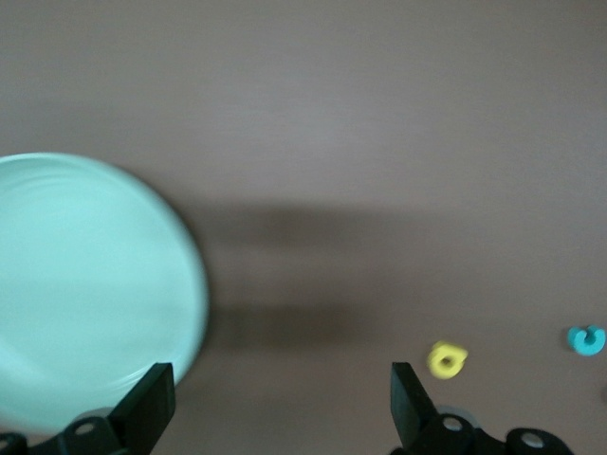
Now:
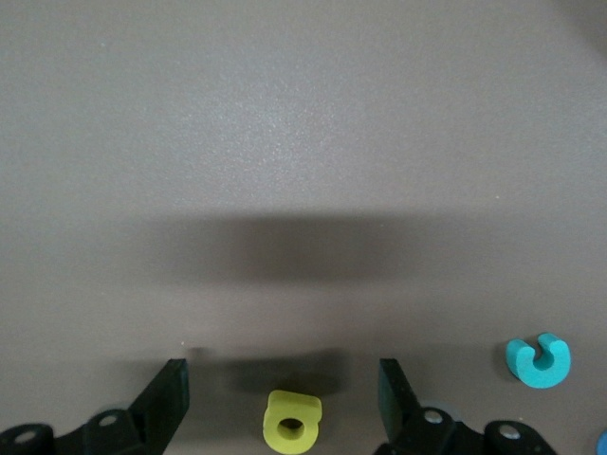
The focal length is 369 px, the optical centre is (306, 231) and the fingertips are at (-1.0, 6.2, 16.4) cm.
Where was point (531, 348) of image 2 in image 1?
[584, 332]
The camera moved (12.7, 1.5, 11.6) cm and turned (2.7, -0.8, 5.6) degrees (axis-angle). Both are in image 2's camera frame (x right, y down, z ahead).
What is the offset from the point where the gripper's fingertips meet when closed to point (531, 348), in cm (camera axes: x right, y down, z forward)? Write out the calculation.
In image 1: (584, 332)
Lens distortion: small
Without the rotation = (584, 332) rotated by (-2.7, 0.8, -5.6) degrees = (605, 323)
Parallax in x = 605 − 531 = 74 px
Pixels from centre = 605 − 306 = 299 px
Depth = (focal length × move right − pixels from centre × move ahead) / parallax = (369 × 12.7 − 299 × 11.6) / 74 = (4686.3 − 3468.4) / 74 = 1217.9 / 74 = 16.5 cm
Right of the camera ≈ 10.2 cm
Down from the camera ≈ 5.3 cm
From the fingertips = (right, down, depth) − fingertips = (10.2, 5.3, 16.5) − (-1.0, 6.2, 16.4) = (11.2, -0.9, 0.1) cm
Would the fingertips close on that exact spot? no
